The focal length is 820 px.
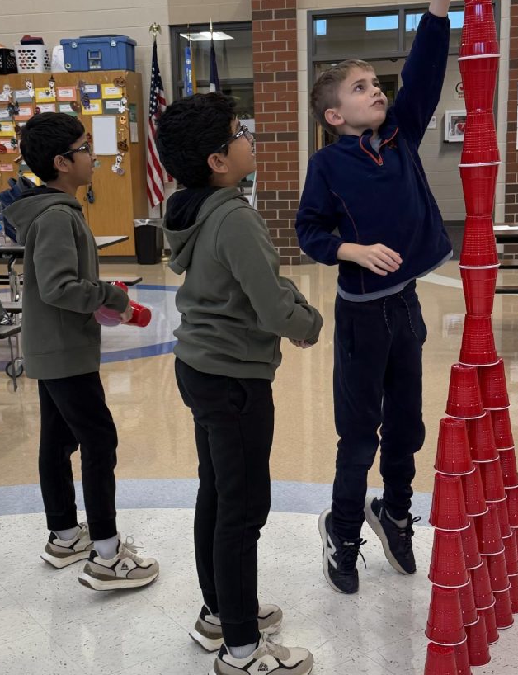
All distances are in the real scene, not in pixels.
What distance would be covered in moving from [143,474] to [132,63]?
7261mm

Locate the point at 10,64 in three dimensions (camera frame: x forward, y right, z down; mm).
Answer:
(9244, -2756, -3029)

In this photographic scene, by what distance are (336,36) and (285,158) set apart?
2381 millimetres

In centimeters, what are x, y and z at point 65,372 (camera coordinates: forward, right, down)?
(220, -51, 9)

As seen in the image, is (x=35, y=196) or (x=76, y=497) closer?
(x=35, y=196)

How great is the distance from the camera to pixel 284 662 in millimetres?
1880

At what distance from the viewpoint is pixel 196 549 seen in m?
2.00

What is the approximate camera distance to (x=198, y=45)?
9679 mm

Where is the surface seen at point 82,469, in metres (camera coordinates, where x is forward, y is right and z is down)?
(2.26, -0.47, 0.36)

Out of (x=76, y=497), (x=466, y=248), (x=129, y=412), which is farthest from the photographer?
(x=129, y=412)

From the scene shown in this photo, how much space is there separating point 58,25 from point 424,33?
8683 mm

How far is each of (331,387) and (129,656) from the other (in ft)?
8.44

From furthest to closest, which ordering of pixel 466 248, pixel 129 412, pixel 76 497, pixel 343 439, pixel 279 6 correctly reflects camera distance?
pixel 279 6 > pixel 129 412 > pixel 76 497 > pixel 343 439 > pixel 466 248

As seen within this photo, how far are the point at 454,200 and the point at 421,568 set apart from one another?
31.5ft

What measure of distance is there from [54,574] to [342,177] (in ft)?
4.62

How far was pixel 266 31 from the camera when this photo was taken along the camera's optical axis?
895 centimetres

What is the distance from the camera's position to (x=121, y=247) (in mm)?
9539

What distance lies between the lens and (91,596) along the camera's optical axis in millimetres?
2325

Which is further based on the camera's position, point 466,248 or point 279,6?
point 279,6

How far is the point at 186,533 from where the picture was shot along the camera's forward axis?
8.77 feet

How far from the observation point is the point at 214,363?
175cm

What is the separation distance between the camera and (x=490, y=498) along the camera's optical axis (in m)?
1.91

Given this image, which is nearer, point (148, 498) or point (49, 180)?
point (49, 180)
